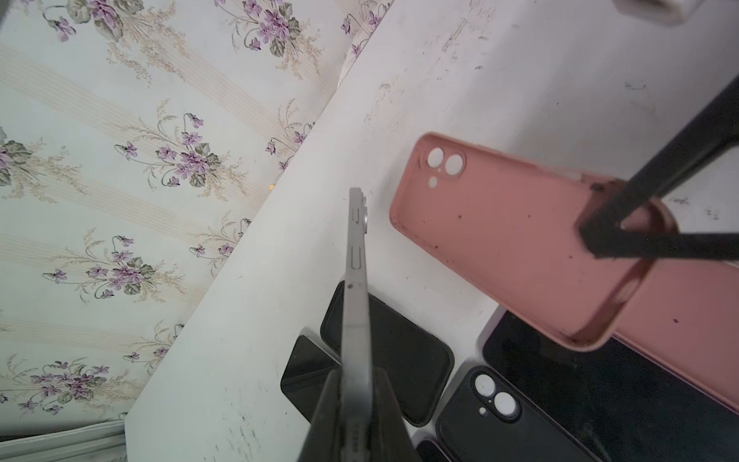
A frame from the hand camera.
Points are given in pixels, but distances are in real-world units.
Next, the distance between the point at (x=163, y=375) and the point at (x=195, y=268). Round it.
approximately 0.20m
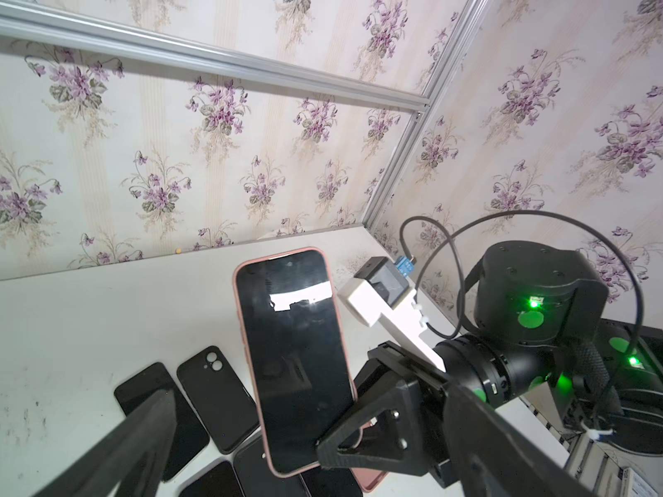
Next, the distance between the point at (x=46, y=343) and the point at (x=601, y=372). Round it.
approximately 0.66m
